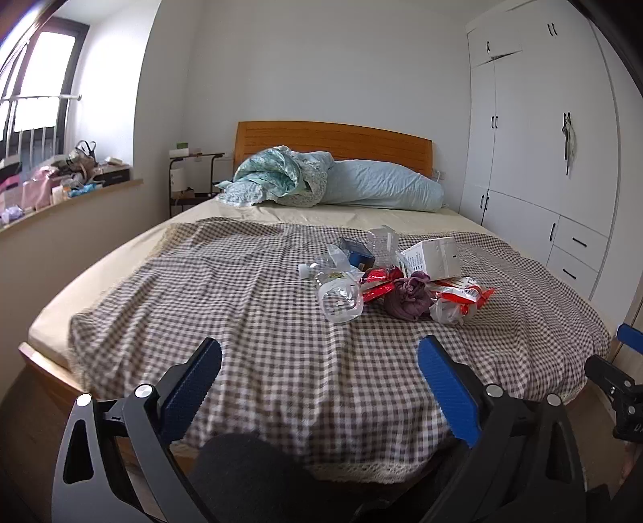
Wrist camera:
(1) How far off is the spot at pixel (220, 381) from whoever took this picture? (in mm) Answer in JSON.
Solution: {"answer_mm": 261}
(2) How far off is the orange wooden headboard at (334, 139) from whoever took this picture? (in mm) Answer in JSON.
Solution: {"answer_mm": 1862}
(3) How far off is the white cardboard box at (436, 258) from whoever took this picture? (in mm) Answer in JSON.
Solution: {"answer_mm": 391}
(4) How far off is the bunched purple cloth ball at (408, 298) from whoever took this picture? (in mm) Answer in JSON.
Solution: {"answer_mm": 394}
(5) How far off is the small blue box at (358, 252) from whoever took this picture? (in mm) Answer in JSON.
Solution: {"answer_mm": 550}
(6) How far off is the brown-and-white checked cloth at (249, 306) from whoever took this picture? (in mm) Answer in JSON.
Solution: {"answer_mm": 401}
